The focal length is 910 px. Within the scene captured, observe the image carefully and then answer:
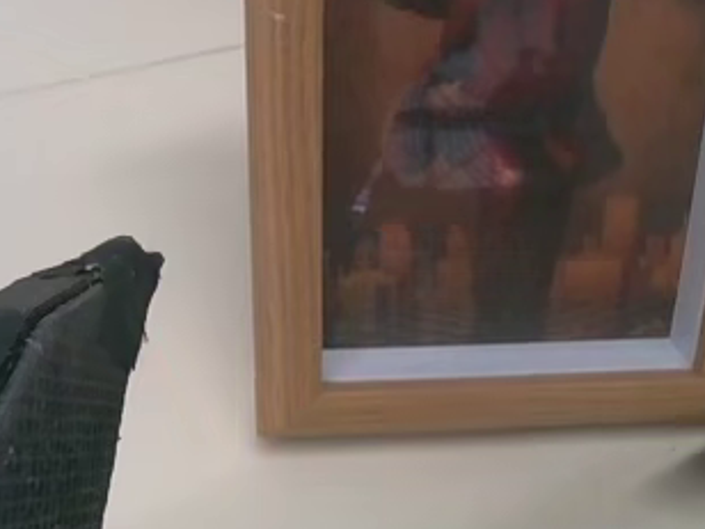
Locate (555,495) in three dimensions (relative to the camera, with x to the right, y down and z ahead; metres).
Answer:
(0.049, 0.055, 0.218)

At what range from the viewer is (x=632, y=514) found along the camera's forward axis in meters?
0.22

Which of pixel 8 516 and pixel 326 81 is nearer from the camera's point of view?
pixel 8 516

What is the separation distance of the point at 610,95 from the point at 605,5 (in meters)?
0.02

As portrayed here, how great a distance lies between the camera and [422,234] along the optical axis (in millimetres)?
206

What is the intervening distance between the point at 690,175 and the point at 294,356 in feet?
0.33

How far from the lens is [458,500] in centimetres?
21.7

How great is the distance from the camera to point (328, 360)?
0.22m

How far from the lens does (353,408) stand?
215 mm

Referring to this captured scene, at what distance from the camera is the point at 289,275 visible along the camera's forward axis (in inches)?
7.82

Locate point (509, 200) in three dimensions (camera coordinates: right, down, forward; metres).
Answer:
(0.036, -0.015, 0.204)

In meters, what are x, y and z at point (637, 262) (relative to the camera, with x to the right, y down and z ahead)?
(0.068, -0.001, 0.214)

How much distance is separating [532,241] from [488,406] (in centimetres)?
4.1

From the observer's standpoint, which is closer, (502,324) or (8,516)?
(8,516)

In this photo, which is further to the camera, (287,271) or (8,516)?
(287,271)

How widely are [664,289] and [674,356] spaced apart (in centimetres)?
1.8

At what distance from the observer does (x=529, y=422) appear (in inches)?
8.71

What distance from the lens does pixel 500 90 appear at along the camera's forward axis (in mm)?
192

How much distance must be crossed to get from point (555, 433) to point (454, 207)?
0.07 metres

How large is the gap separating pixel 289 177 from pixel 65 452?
0.378 feet

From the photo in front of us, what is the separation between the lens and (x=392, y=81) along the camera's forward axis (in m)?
0.19
